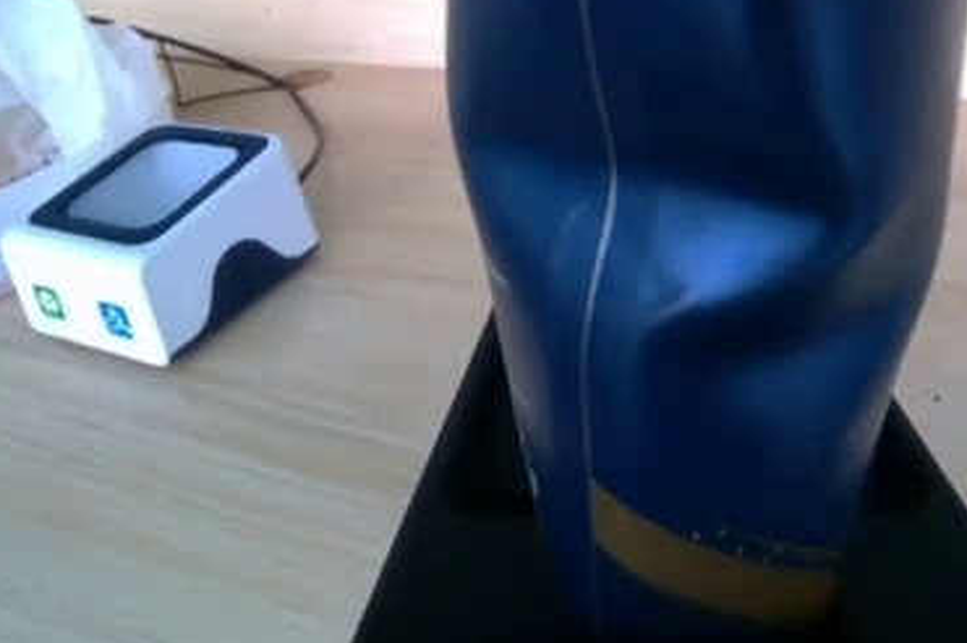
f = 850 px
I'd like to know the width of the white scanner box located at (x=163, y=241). Approximately 141 mm
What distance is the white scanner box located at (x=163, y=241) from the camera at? Approximately 362 mm
